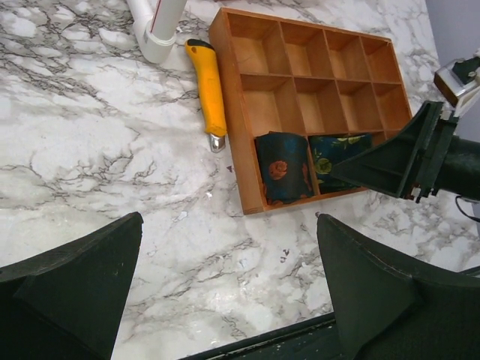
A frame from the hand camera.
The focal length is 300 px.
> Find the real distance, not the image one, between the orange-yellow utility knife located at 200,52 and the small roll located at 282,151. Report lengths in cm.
16.7 cm
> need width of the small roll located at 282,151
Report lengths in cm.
5.5 cm
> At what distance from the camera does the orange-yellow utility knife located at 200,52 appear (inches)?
14.4 in
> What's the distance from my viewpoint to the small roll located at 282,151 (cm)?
32.0 cm
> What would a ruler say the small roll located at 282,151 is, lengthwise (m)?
0.077 m
